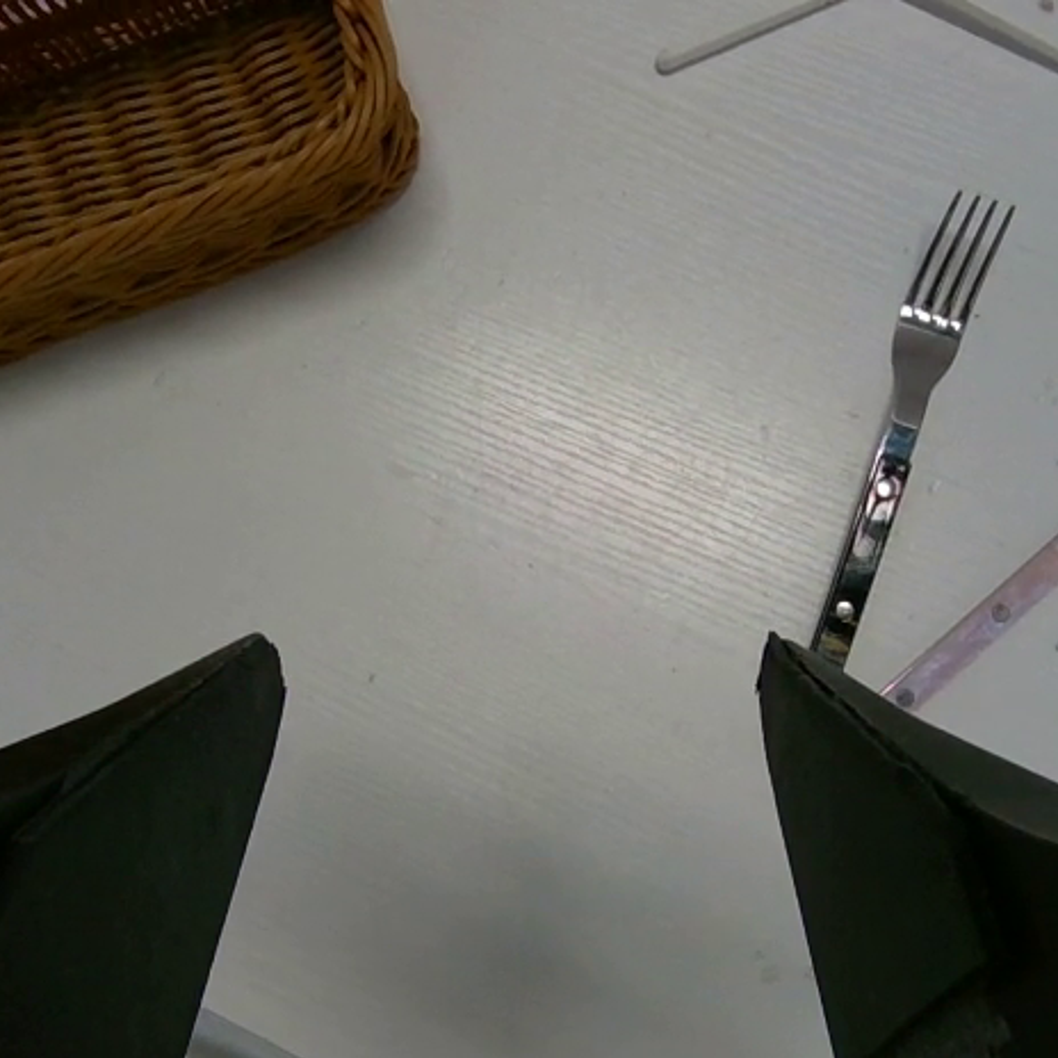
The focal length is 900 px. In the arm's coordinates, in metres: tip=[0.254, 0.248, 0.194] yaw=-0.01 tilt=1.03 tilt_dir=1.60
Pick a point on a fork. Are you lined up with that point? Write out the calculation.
Fork: at (917, 363)
Going straight down, the gripper lands at: (570, 674)
Gap right in the picture ~ 0.130 m
Gap up in the picture ~ 0.116 m
Picture right, in the arm's axes = (cos(yaw), sin(yaw)) = (cos(-0.01), sin(-0.01)) = (1.000, -0.010)
Picture up, in the arm's axes = (-sin(yaw), cos(yaw)) = (0.010, 1.000)
Move = gap right * picture right + gap up * picture up = 0.130 * (1.000, -0.010) + 0.116 * (0.010, 1.000) = (0.131, 0.115) m
New position = tip + move = (0.254, 0.248) + (0.131, 0.115) = (0.385, 0.363) m
Distance to move = sqrt(0.131**2 + 0.115**2) = 0.174 m
Lined up (within 0.02 m)? 0.174 >= 0.02, so no
